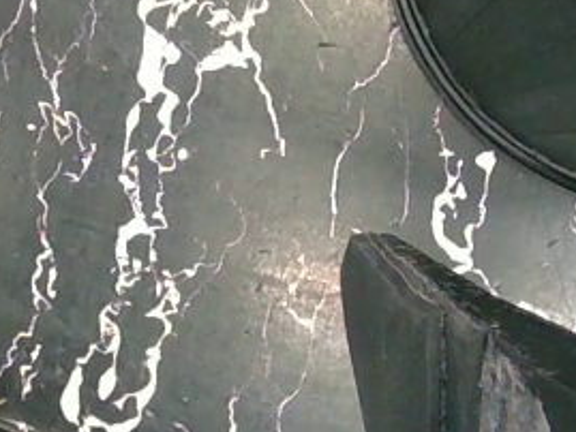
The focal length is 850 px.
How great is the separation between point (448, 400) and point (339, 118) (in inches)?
9.86

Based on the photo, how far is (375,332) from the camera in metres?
0.134

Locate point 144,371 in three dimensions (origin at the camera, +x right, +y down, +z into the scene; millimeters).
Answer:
(-64, 69, 375)

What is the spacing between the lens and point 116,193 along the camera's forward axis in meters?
0.366

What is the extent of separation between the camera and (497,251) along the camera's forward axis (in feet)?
1.133

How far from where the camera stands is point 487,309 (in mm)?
109

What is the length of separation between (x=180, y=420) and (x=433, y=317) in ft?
0.939

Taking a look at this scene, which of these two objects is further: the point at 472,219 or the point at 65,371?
the point at 65,371

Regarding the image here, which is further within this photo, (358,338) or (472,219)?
(472,219)

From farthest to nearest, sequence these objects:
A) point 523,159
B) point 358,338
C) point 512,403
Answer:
1. point 523,159
2. point 358,338
3. point 512,403

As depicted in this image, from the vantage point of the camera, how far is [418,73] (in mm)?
341

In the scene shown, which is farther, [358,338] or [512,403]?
[358,338]

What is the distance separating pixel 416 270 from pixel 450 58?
204 millimetres

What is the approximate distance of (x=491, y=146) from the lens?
339 millimetres

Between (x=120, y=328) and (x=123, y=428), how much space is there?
0.152ft

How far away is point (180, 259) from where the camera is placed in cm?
36.6

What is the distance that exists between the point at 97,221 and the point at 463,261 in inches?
6.10

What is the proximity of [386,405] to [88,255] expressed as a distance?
0.264 m

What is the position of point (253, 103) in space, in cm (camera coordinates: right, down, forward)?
(-1.5, -4.7, 35.1)

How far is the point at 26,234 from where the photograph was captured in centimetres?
37.5

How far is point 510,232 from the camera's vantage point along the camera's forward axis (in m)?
0.344

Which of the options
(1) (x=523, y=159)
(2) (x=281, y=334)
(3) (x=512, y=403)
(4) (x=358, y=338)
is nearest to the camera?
(3) (x=512, y=403)

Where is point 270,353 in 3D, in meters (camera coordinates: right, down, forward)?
(-0.008, 0.058, 0.365)
